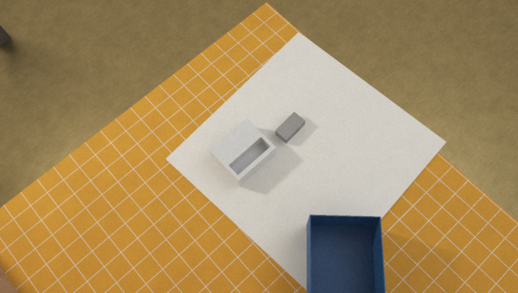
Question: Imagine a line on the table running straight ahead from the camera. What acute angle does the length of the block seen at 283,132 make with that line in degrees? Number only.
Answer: 48

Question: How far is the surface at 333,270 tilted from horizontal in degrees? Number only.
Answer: 0

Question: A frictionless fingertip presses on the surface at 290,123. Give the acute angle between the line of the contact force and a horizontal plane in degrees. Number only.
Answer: 90

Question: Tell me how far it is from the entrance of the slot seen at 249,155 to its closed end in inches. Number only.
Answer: 1.1

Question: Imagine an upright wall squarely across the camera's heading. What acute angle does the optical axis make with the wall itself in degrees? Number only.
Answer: 21

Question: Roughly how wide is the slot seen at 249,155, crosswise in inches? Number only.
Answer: 1.2

